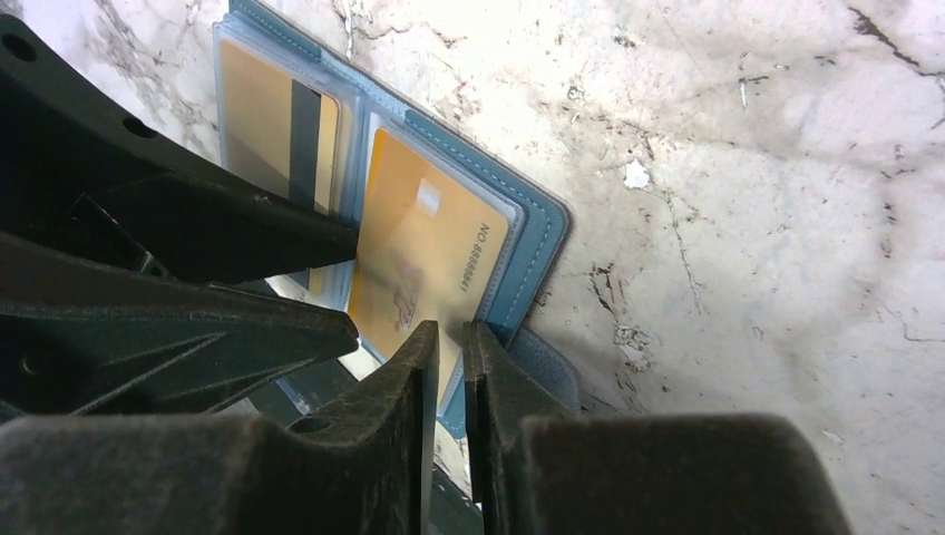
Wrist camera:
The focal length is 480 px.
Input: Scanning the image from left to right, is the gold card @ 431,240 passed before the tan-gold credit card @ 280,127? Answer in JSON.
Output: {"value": "no"}
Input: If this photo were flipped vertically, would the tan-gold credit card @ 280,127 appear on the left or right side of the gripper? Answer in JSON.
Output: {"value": "left"}
